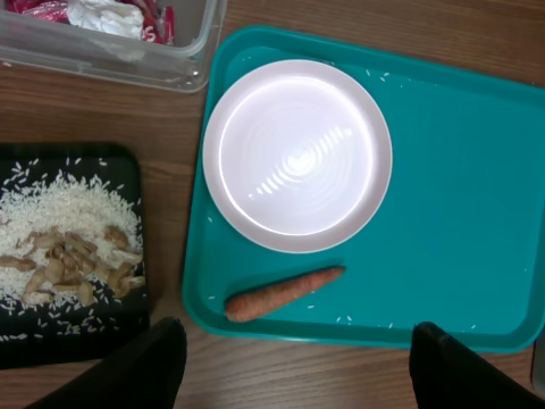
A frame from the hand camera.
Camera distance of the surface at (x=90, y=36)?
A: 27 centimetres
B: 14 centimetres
A
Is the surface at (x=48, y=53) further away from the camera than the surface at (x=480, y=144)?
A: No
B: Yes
A
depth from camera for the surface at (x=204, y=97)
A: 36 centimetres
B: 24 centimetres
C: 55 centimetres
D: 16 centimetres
A
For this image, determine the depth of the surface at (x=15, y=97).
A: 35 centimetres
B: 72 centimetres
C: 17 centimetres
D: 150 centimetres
A
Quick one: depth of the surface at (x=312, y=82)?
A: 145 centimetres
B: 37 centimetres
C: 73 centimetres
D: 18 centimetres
B
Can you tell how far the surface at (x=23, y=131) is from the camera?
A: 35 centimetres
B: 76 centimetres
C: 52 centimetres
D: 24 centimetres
A
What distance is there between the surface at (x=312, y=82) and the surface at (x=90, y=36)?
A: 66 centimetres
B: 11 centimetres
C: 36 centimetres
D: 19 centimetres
D
